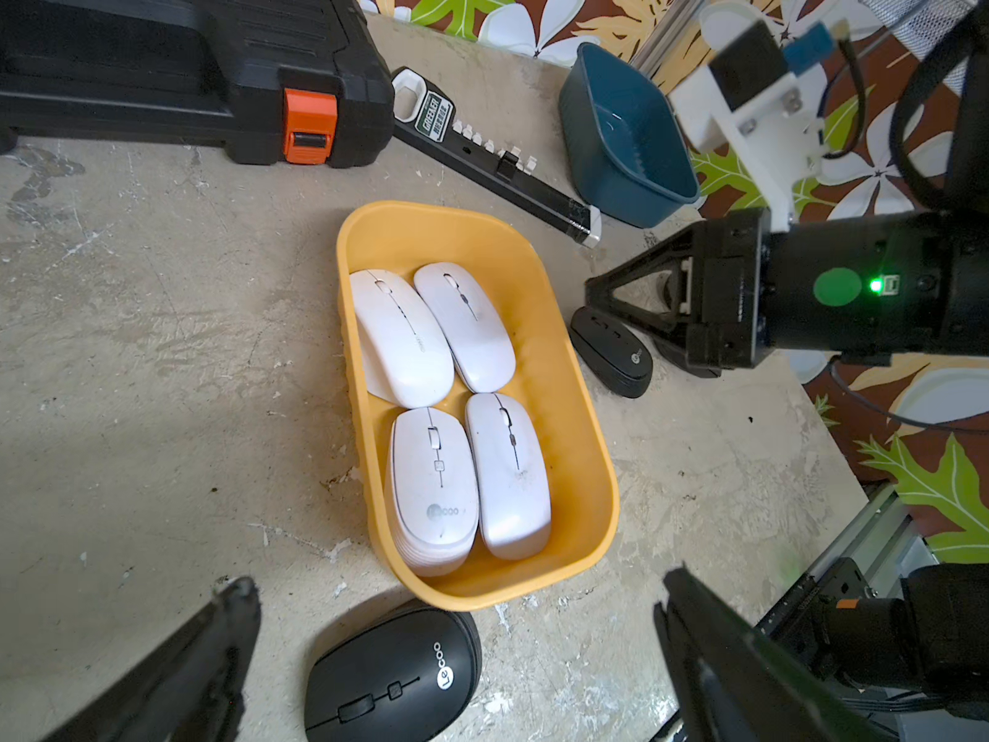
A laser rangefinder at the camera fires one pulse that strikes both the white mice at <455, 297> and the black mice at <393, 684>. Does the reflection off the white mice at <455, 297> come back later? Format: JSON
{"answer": "yes"}
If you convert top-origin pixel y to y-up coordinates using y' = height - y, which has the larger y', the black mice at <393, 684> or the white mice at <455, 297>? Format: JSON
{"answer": "the white mice"}
